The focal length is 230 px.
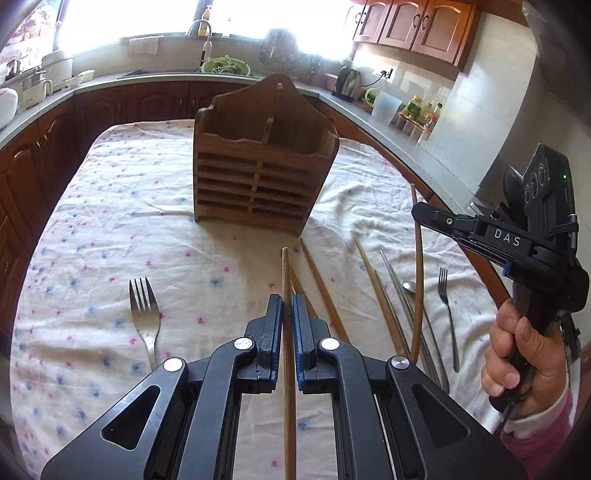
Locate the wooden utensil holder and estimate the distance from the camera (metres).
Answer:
(259, 174), 0.235 metres

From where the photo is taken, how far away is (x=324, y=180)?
24.2 centimetres

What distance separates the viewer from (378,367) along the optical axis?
6.5 cm

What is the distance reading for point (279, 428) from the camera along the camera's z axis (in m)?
0.142

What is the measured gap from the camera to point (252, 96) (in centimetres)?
22.5

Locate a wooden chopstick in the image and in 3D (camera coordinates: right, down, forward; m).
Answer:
(285, 273), at (0.001, 0.019, 0.137)

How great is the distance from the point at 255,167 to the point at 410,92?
147.4 cm

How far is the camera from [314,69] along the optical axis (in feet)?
4.175

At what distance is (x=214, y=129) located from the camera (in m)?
0.239

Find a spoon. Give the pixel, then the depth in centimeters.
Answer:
[410, 286], 29.0 centimeters

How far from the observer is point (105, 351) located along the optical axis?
138 mm

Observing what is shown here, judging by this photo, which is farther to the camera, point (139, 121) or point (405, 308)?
point (139, 121)

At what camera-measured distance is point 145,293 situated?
185 mm

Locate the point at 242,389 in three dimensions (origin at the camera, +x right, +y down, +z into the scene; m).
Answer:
(-0.014, 0.048, 0.062)

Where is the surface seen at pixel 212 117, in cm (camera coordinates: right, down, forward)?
(-8.2, -14.4, 22.6)

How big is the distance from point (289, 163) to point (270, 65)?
1.500m

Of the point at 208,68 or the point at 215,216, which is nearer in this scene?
the point at 215,216

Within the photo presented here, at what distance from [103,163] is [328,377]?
0.475m

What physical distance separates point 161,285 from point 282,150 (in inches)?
7.21

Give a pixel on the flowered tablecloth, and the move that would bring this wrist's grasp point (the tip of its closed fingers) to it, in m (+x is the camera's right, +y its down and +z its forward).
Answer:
[111, 207], offset (-0.241, -0.084, 0.118)
